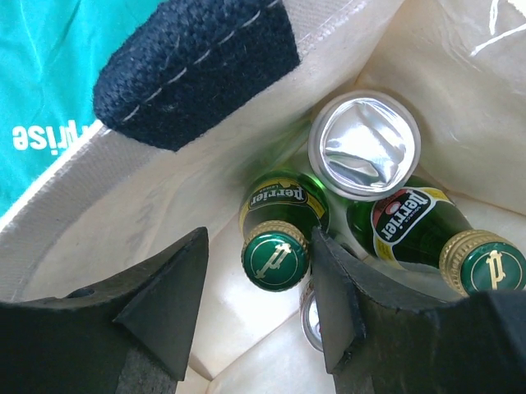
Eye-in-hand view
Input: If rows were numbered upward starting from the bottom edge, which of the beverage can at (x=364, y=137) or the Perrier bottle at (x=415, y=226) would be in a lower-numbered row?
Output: The Perrier bottle
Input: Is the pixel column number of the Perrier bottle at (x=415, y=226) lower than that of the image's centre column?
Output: No
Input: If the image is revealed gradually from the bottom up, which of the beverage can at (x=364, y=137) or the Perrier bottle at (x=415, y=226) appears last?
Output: The beverage can
